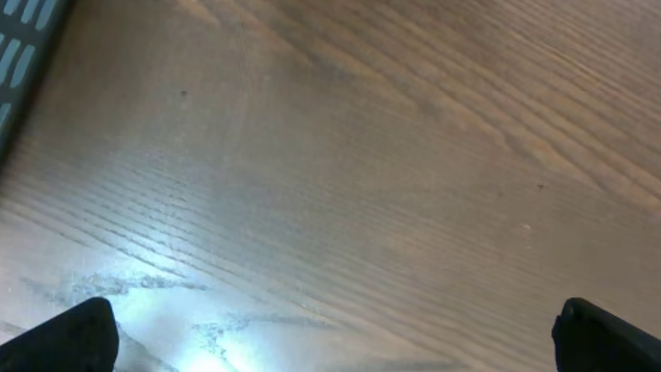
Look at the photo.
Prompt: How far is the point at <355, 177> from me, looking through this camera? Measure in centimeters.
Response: About 35.6 cm.

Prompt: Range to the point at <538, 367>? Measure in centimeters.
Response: The depth is 40.2 cm.

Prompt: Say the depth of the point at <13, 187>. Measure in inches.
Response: 12.4 in.

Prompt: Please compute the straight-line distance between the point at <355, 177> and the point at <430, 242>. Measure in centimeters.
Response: Roughly 8.2 cm in a straight line.

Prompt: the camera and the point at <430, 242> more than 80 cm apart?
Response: No

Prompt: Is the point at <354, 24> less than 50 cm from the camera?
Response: Yes

